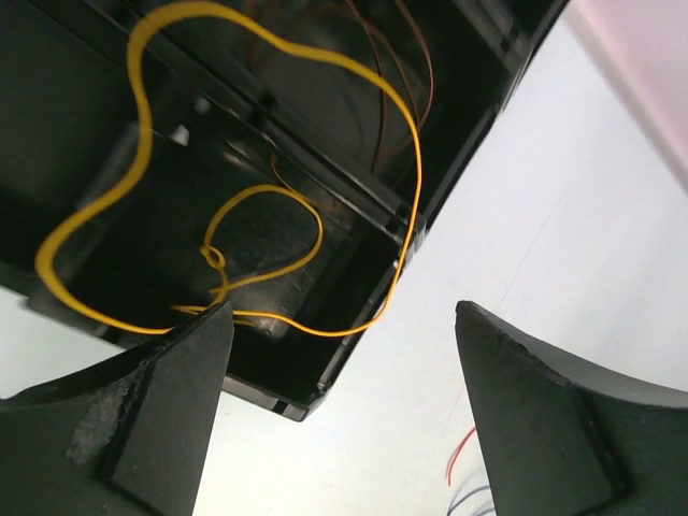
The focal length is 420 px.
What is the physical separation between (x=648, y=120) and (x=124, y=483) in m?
0.52

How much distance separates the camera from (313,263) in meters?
0.29

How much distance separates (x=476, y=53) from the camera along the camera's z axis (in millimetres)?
245

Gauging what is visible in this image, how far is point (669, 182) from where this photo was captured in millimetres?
444

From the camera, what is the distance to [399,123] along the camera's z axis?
0.30 meters

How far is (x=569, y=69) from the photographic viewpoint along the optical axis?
1.185 feet

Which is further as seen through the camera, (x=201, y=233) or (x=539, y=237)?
(x=539, y=237)

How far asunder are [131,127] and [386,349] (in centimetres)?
23.9

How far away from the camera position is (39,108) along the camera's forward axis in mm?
218

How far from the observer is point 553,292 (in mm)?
400

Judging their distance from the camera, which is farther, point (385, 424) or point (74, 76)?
point (385, 424)

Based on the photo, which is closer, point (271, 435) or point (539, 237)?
point (271, 435)

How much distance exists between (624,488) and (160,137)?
0.594ft

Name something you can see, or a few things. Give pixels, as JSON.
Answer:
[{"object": "yellow cable", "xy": [417, 173]}]

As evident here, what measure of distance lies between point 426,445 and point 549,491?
0.31 metres

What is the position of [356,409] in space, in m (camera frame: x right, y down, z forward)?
(0.007, 0.117, 0.333)

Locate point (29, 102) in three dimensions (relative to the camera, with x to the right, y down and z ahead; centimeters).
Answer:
(-16.6, -8.3, 21.6)

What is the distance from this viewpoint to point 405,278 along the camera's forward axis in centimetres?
33.0
